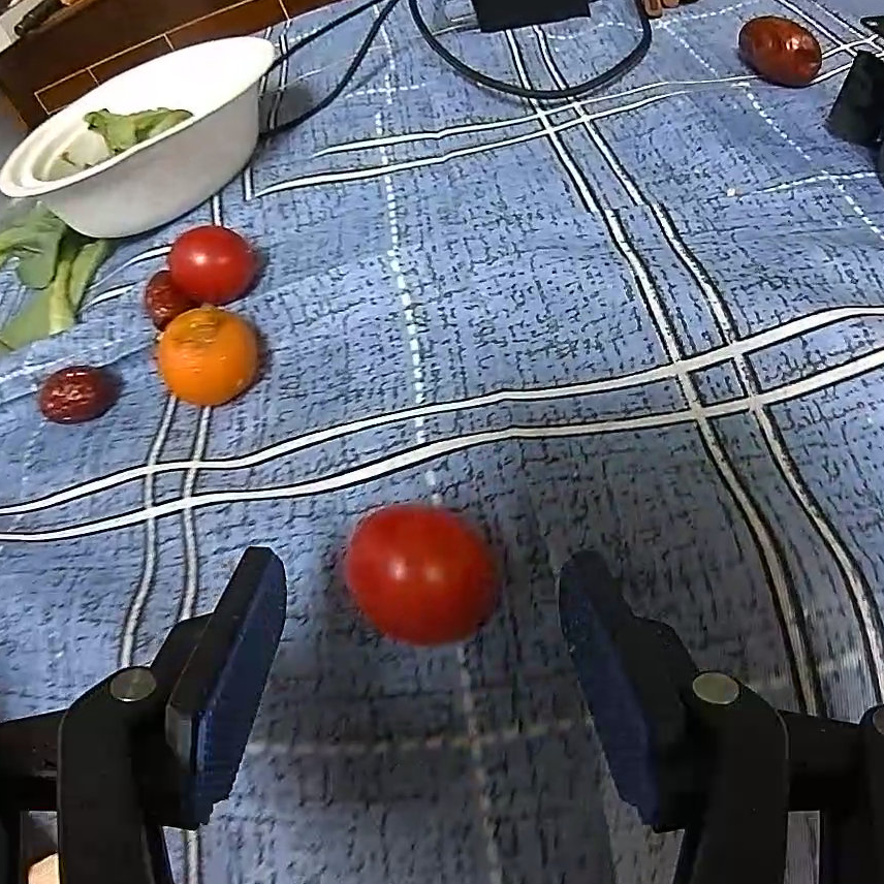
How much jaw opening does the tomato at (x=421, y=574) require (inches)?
About 1.2 inches.
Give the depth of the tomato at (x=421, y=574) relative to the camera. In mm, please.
About 117 millimetres.
